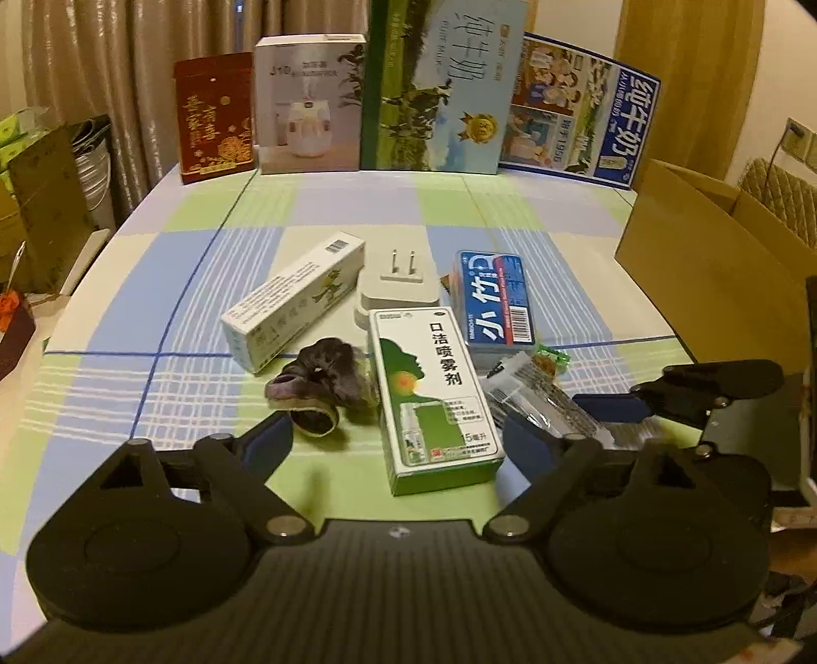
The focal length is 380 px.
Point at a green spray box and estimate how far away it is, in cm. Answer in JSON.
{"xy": [434, 394], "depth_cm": 20.0}
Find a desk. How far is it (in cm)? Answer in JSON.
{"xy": [169, 286], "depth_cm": 28.7}
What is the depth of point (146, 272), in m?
0.297
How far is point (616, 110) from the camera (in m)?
0.467
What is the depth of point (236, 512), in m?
0.063
